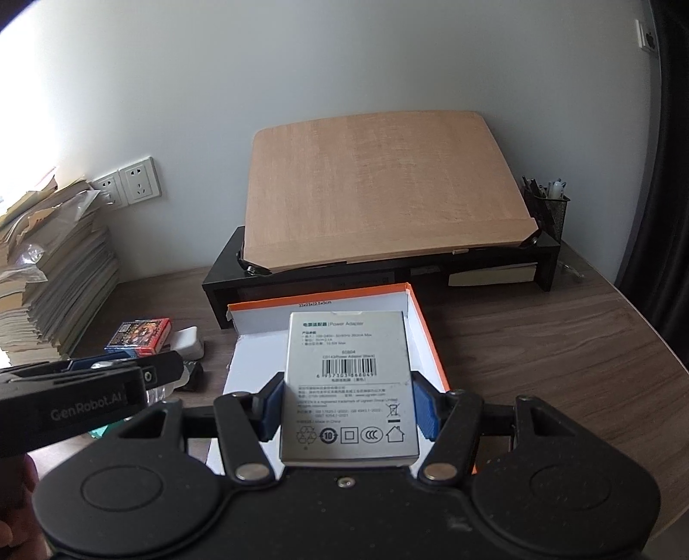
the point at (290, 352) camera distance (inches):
5.3
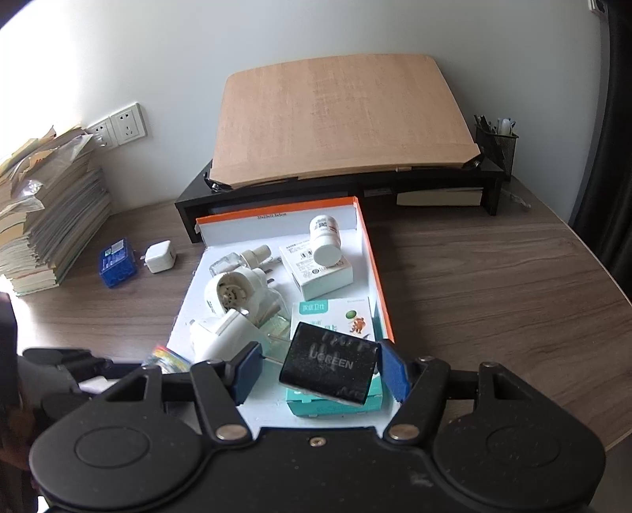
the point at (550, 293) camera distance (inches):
10.5
